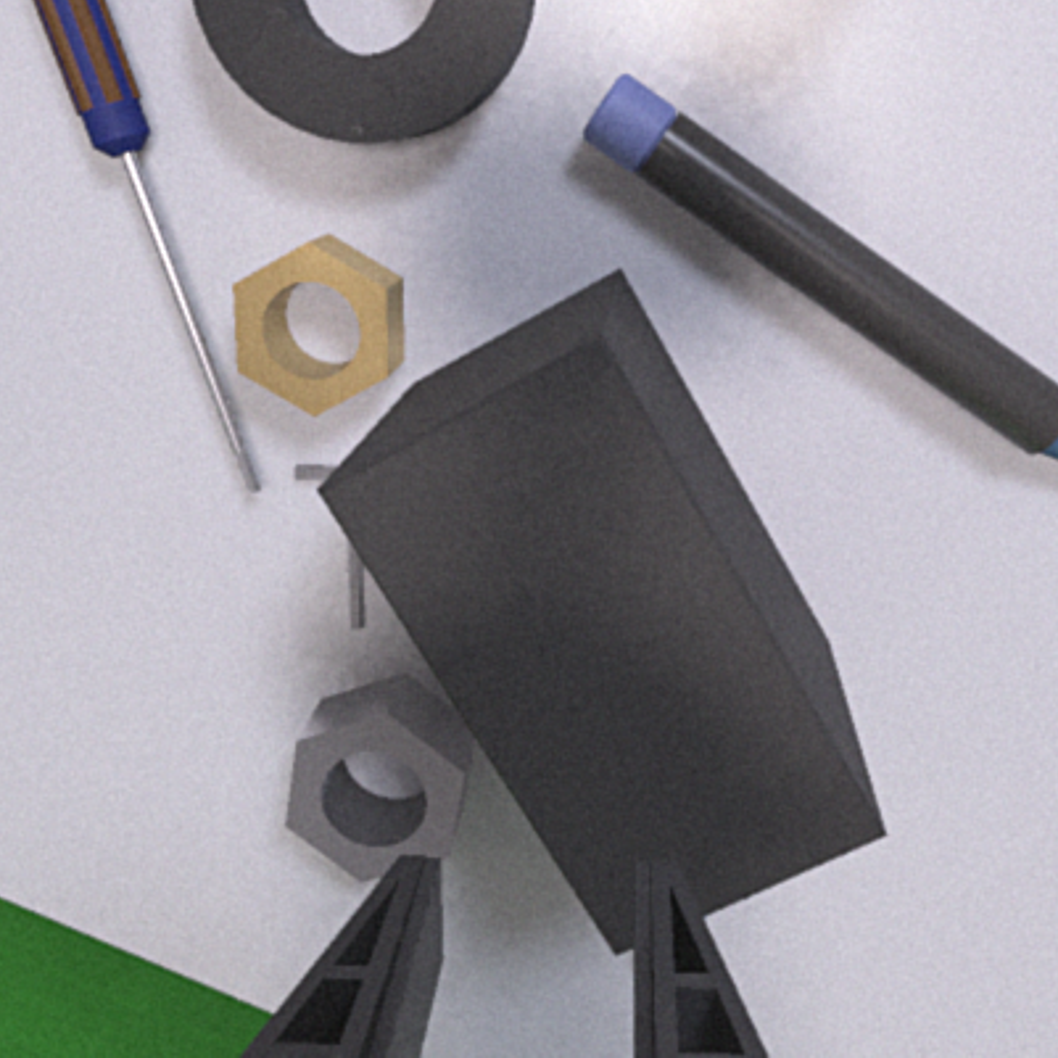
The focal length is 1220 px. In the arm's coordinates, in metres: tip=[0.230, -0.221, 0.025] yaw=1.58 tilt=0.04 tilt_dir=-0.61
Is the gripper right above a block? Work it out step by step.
Block: at (610, 610)
Spot straight below the gripper: (579, 654)
Error right in the image: about 0.005 m
Error up in the image: about 0.008 m
Image right, in the arm's axes = (cos(yaw), sin(yaw)) = (cos(1.58), sin(1.58)) = (-0.009, 1.000)
Image up, in the arm's axes = (-sin(yaw), cos(yaw)) = (-1.000, -0.009)
Move = error right * image right + error up * image up = 0.005 * (-0.009, 1.000) + 0.008 * (-1.000, -0.009) = (-0.008, 0.005) m
Goal = tip + move = (0.230, -0.221) + (-0.008, 0.005) = (0.222, -0.216) m
Distance to move = sqrt((-0.008)^2 + 0.005^2) = 0.009 m
Lined up (within 0.02 m)? 0.009 < 0.02, so yes
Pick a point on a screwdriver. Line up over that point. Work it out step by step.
Screwdriver: at (91, 59)
Spot straight below the gripper: (579, 654)
Error right in the image: about -0.103 m
Error up in the image: about 0.095 m
Image right, in the arm's axes = (cos(yaw), sin(yaw)) = (cos(1.58), sin(1.58)) = (-0.009, 1.000)
Image up, in the arm's axes = (-sin(yaw), cos(yaw)) = (-1.000, -0.009)
Move = error right * image right + error up * image up = -0.103 * (-0.009, 1.000) + 0.095 * (-1.000, -0.009) = (-0.094, -0.104) m
Goal = tip + move = (0.230, -0.221) + (-0.094, -0.104) = (0.136, -0.325) m
Distance to move = sqrt((-0.094)^2 + (-0.104)^2) = 0.140 m
Lined up before the move (within 0.02 m)? 0.140 >= 0.02, so no
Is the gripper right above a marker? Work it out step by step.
Marker: at (845, 278)
Spot straight below the gripper: (579, 654)
Error right in the image: about 0.050 m
Error up in the image: about 0.055 m
Image right, in the arm's axes = (cos(yaw), sin(yaw)) = (cos(1.58), sin(1.58)) = (-0.009, 1.000)
Image up, in the arm's axes = (-sin(yaw), cos(yaw)) = (-1.000, -0.009)
Move = error right * image right + error up * image up = 0.050 * (-0.009, 1.000) + 0.055 * (-1.000, -0.009) = (-0.055, 0.050) m
Goal = tip + move = (0.230, -0.221) + (-0.055, 0.050) = (0.175, -0.171) m
Distance to move = sqrt((-0.055)^2 + 0.050^2) = 0.074 m
Lined up (within 0.02 m)? 0.074 >= 0.02, so no
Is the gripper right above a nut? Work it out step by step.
Nut: at (286, 357)
Spot straight below the gripper: (579, 654)
Error right in the image: about -0.068 m
Error up in the image: about 0.035 m
Image right, in the arm's axes = (cos(yaw), sin(yaw)) = (cos(1.58), sin(1.58)) = (-0.009, 1.000)
Image up, in the arm's axes = (-sin(yaw), cos(yaw)) = (-1.000, -0.009)
Move = error right * image right + error up * image up = -0.068 * (-0.009, 1.000) + 0.035 * (-1.000, -0.009) = (-0.034, -0.068) m
Goal = tip + move = (0.230, -0.221) + (-0.034, -0.068) = (0.196, -0.289) m
Distance to move = sqrt((-0.034)^2 + (-0.068)^2) = 0.076 m
Lined up (within 0.02 m)? 0.076 >= 0.02, so no
